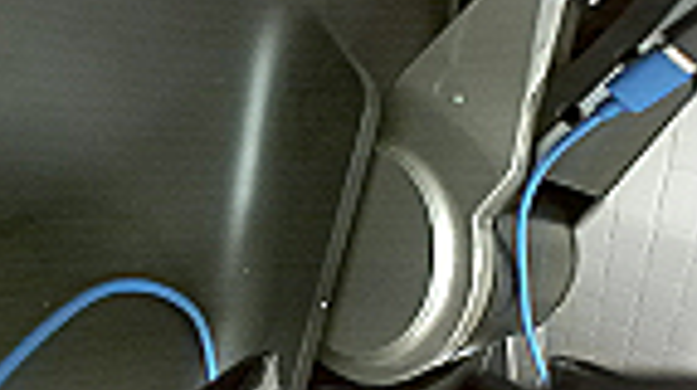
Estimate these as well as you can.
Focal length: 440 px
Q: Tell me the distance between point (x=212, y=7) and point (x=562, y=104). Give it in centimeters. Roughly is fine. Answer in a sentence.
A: That's roughly 15 cm.
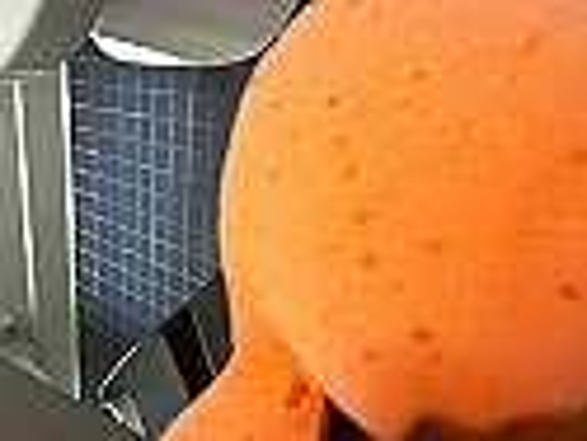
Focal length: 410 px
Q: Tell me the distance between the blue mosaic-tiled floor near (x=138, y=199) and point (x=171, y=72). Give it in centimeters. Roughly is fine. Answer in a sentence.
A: That's roughly 28 cm.
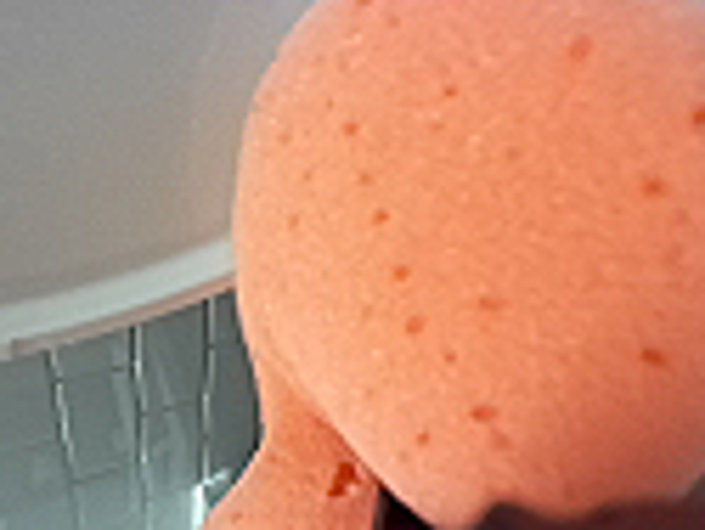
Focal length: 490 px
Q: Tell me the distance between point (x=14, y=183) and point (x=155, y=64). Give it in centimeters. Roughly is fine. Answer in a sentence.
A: That's roughly 6 cm.
